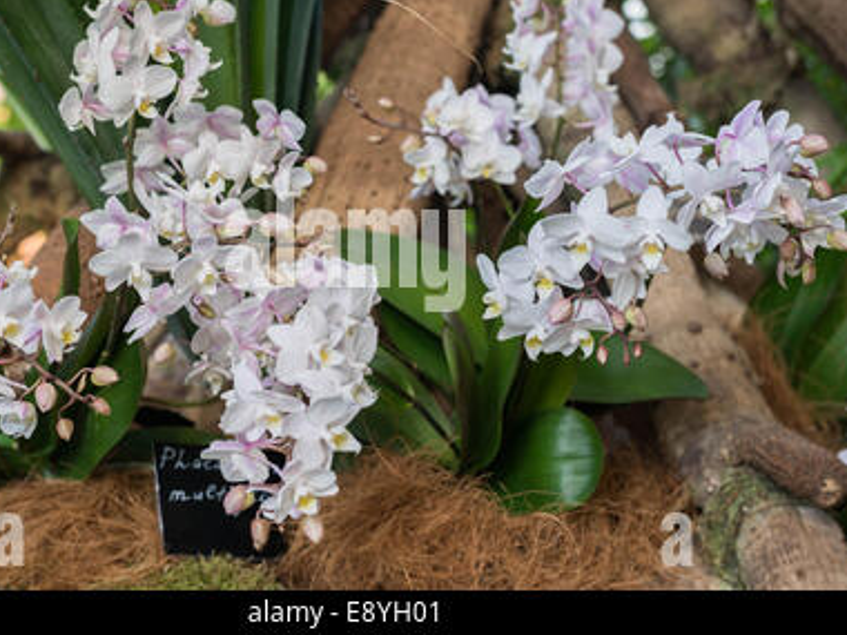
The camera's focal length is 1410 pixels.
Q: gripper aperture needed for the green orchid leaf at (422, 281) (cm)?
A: 5.3 cm.
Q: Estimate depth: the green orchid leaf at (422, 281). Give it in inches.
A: 39.3 in.
